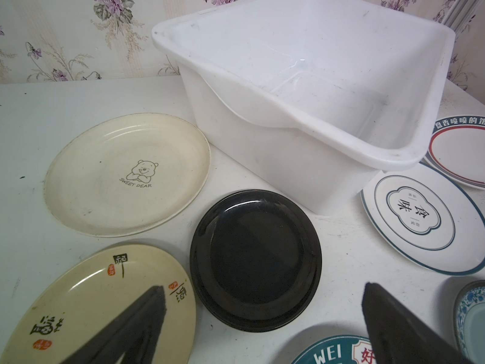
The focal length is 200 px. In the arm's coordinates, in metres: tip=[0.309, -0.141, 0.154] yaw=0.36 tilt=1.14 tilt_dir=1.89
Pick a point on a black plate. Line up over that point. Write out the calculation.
Black plate: pixel (255, 252)
Going straight down, the gripper lands at: (253, 328)
Error right in the picture ≈ 0.001 m
Error up in the picture ≈ 0.072 m
Picture right, in the arm's axes = (cos(yaw), sin(yaw)) = (cos(0.36), sin(0.36)) = (0.936, 0.352)
Picture up, in the arm's axes = (-sin(yaw), cos(yaw)) = (-0.352, 0.936)
Move = error right × picture right + error up × picture up = 0.001 × (0.936, 0.352) + 0.072 × (-0.352, 0.936) = (-0.024, 0.068) m
Goal = tip + move = (0.309, -0.141) + (-0.024, 0.068) = (0.285, -0.073) m
Length of the move = √((-0.024)² + 0.068²) = 0.072 m
Lined up before moving (within 0.02 m)? 0.072 ≥ 0.02, so no
